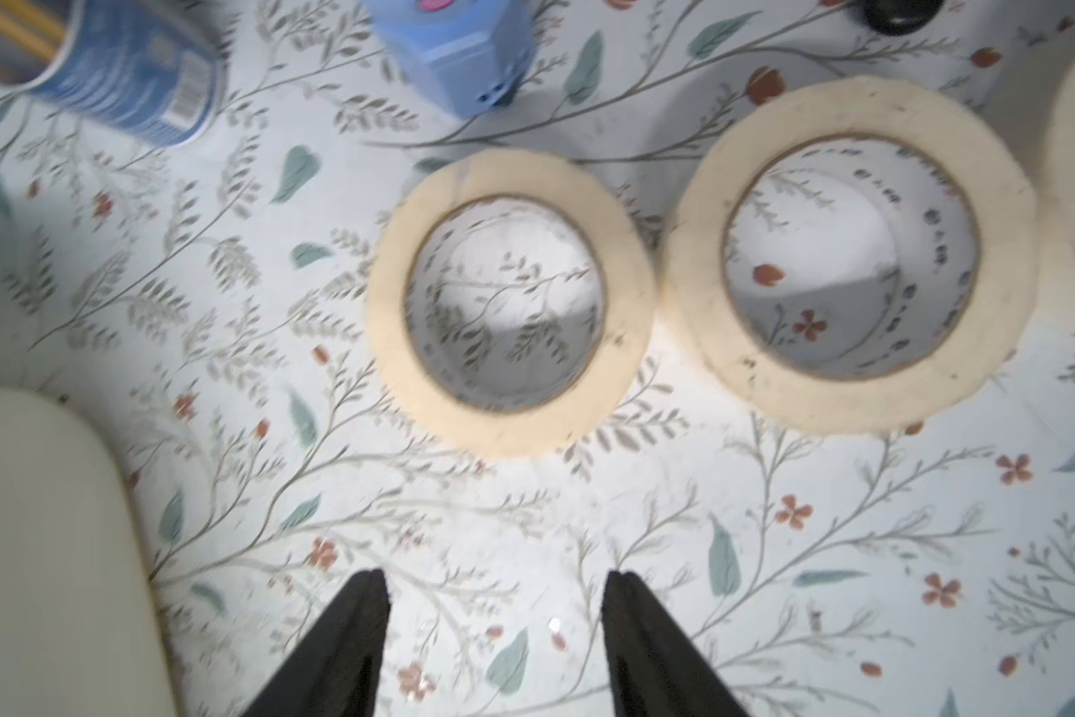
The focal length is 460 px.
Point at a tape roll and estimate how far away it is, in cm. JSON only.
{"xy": [512, 275], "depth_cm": 21.7}
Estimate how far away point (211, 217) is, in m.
0.24
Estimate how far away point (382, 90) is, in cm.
22.5
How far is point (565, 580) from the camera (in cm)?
21.7
